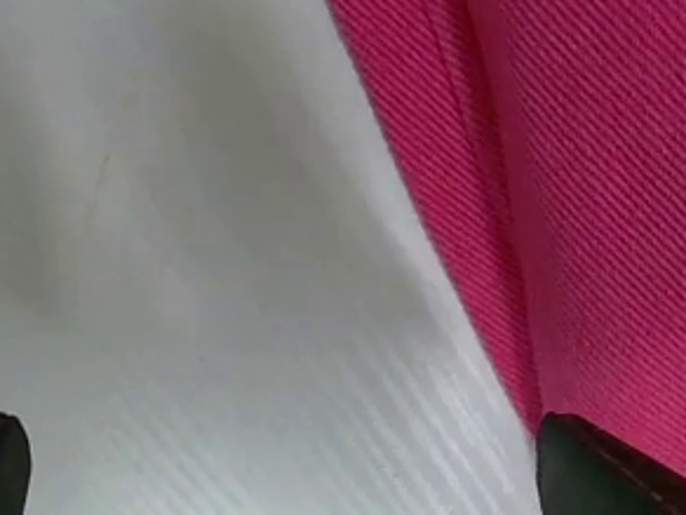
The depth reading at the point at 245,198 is 6 inches.
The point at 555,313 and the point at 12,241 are 4 inches apart.
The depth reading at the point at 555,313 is 7 inches.
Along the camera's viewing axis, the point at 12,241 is 6 inches out.
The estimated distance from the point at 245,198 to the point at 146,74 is 1 inch.
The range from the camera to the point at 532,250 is 7 inches.
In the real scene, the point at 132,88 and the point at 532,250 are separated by 3 inches, point to point.
